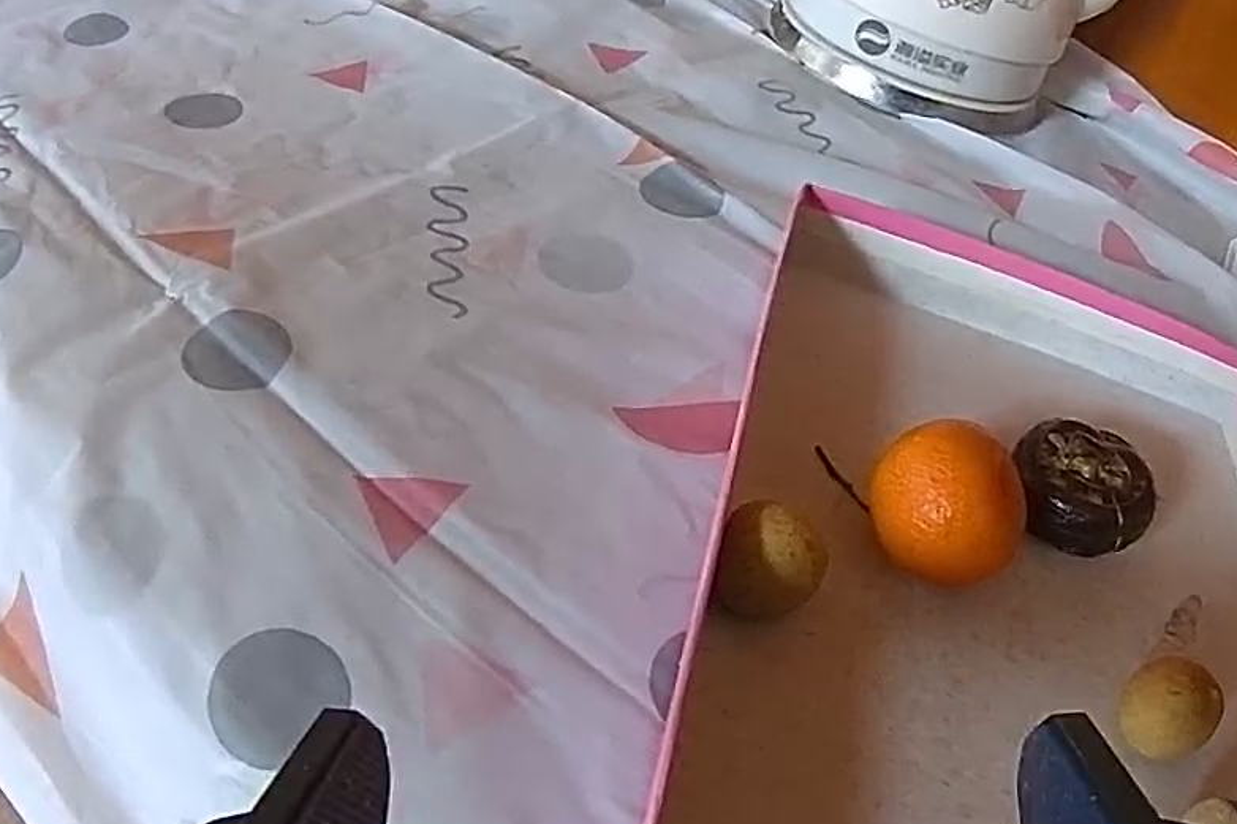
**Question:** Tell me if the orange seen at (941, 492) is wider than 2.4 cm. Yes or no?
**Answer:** yes

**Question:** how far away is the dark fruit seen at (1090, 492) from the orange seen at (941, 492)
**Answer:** 6 cm

